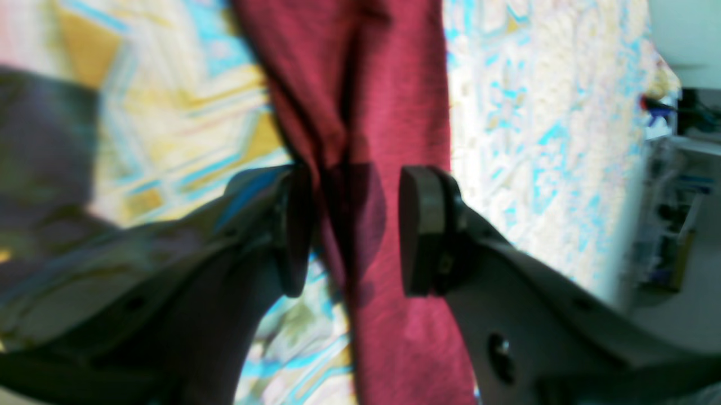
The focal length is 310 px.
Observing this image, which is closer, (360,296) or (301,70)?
(301,70)

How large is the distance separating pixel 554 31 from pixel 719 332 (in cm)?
195.1

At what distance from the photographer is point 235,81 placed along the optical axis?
94mm

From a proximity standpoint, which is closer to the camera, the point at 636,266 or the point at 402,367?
the point at 402,367

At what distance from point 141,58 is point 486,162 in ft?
0.64

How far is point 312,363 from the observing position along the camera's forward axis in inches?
5.35

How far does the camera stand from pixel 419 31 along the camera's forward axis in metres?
0.14

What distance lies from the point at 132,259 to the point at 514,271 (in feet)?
0.31

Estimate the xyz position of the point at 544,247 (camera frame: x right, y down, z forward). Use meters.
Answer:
(0.203, 0.048, 0.346)

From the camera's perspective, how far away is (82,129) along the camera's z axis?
7.3 cm

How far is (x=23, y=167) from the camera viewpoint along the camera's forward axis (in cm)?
6.7

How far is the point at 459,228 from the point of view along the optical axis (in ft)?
0.27

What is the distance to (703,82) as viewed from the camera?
61.5 cm

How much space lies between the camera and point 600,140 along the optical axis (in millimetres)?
426

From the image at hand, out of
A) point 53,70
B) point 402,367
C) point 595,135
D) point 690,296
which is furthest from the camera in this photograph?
point 690,296

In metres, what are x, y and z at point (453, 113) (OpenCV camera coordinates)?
(0.050, -0.053, 0.176)

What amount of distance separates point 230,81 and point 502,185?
0.21m

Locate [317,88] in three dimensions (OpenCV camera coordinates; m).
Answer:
(-0.017, -0.042, 0.109)

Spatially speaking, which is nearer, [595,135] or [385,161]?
[385,161]

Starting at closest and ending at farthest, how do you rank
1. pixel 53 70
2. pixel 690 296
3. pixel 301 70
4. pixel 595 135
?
pixel 53 70, pixel 301 70, pixel 595 135, pixel 690 296

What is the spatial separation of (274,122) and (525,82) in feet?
0.69

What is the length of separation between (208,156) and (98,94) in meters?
0.03

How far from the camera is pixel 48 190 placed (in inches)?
2.78
